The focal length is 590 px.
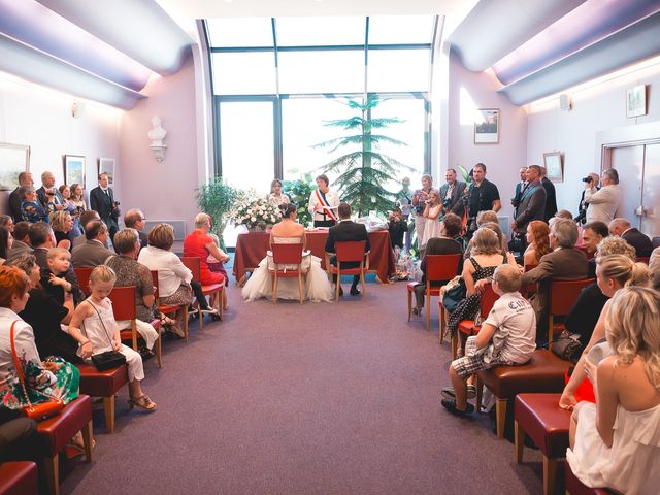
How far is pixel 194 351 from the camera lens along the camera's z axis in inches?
223

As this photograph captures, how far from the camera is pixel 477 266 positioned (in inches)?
185

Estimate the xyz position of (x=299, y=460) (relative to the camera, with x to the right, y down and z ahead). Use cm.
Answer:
(-17, 122, 340)

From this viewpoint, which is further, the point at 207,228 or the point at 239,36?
the point at 239,36

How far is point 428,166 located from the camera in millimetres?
12930

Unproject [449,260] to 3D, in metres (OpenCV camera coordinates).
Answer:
(1.23, 0.13, 6.15)

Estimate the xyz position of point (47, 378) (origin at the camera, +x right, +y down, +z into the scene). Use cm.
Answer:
(-141, 66, 298)

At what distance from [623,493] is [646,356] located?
56cm

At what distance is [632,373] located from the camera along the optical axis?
2145 millimetres

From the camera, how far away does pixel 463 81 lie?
1223cm

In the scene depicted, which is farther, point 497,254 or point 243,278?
point 243,278

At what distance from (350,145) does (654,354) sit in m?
10.4

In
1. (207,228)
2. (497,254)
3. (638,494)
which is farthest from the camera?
(207,228)

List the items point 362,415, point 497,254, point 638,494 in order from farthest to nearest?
point 497,254 → point 362,415 → point 638,494

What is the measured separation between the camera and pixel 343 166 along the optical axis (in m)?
12.1

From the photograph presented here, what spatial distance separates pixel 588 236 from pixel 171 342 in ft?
13.1

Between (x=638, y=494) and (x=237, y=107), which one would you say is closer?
(x=638, y=494)

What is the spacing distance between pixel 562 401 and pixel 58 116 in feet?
30.0

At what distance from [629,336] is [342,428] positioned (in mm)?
2142

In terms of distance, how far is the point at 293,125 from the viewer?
13.1 meters

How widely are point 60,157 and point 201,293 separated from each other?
16.1ft

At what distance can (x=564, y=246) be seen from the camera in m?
4.39

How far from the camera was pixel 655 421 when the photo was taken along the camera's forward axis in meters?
2.16
